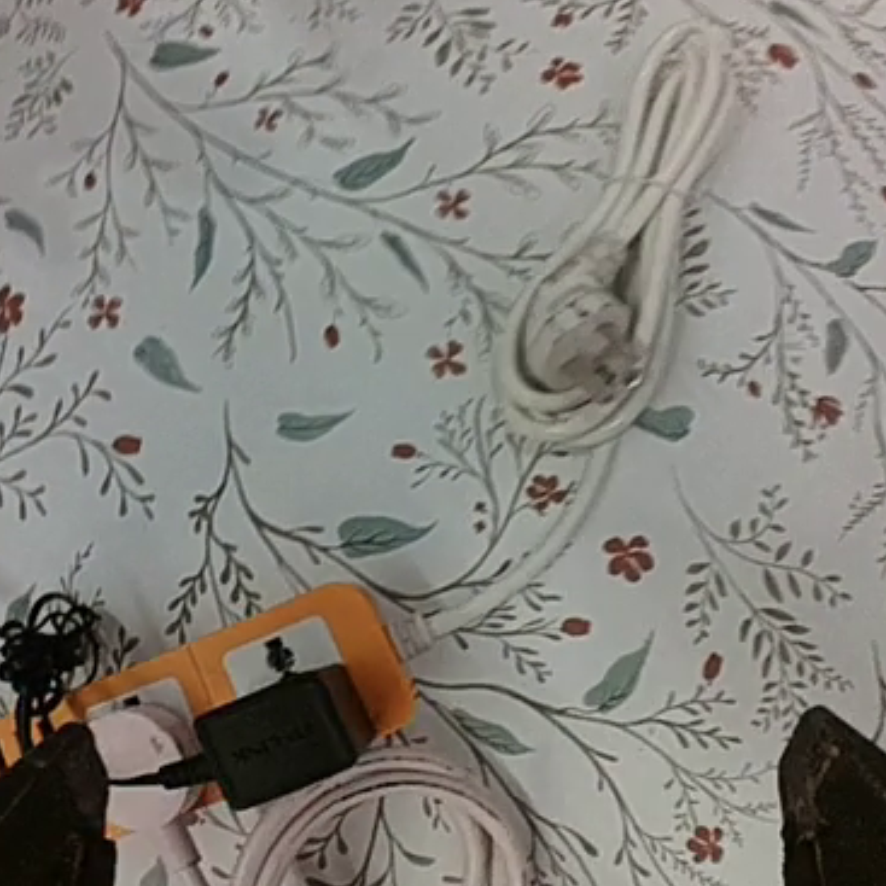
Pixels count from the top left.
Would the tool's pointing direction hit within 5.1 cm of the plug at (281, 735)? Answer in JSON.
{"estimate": false}
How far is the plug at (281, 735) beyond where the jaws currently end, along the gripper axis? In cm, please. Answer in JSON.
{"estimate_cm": 6.0}
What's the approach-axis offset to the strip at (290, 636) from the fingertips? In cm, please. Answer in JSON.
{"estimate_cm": 11.1}
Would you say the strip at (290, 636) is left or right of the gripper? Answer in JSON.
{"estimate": "left"}
